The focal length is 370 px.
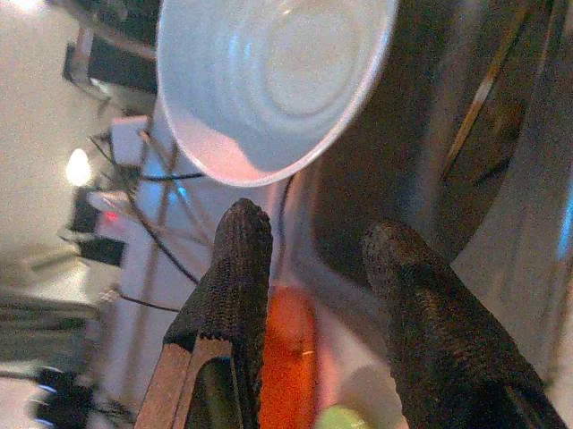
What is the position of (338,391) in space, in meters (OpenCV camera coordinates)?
(0.043, 0.143, 0.301)

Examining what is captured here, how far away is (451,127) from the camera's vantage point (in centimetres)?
49.9

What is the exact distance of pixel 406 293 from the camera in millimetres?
74

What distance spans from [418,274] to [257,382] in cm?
3.8

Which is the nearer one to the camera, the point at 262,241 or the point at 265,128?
the point at 262,241

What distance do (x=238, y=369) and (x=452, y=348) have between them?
0.036 metres

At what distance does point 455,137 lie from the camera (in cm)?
48.8

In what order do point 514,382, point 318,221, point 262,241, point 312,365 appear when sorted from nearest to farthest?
point 514,382 < point 262,241 < point 312,365 < point 318,221

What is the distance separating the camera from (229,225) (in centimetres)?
8.9

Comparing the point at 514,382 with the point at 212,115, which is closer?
the point at 514,382

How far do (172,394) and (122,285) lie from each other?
0.535m

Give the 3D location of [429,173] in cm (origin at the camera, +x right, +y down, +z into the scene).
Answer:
(20.2, -6.5, 51.3)

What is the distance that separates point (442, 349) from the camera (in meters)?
0.061

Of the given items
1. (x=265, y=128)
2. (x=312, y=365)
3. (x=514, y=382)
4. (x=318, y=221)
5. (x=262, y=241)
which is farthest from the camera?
(x=318, y=221)

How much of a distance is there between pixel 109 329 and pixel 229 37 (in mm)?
488

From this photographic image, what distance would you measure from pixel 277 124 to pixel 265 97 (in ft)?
0.063

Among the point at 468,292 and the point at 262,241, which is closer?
the point at 468,292

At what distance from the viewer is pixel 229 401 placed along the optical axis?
0.185ft

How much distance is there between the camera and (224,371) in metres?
0.059

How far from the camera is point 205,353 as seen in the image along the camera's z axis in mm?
60

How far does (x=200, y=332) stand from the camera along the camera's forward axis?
62 millimetres

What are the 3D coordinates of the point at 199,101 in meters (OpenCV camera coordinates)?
(-0.052, -0.069, 0.211)

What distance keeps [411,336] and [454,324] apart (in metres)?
0.011
